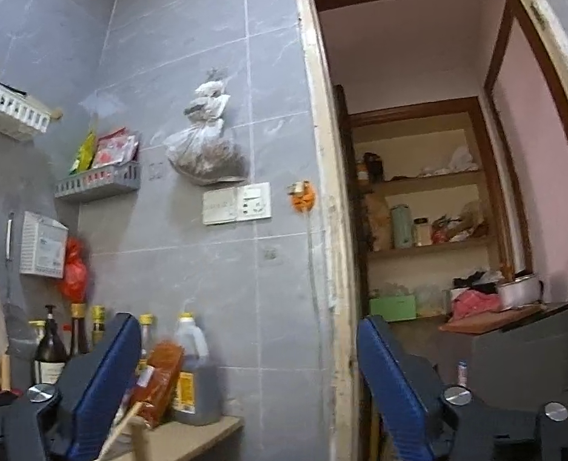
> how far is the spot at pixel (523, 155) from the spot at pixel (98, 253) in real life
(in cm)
roughly 183.6 cm
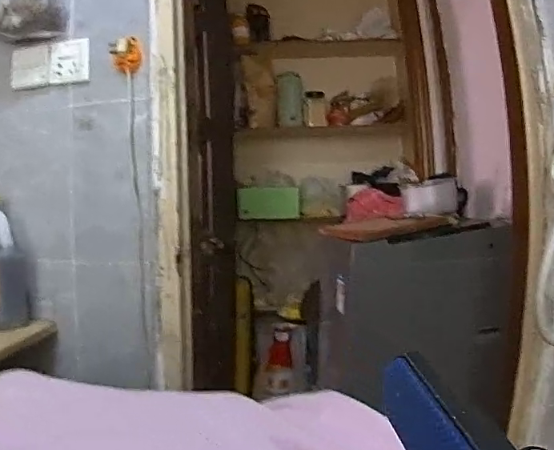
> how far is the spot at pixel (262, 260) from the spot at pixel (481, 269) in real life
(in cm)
roughly 115.9 cm
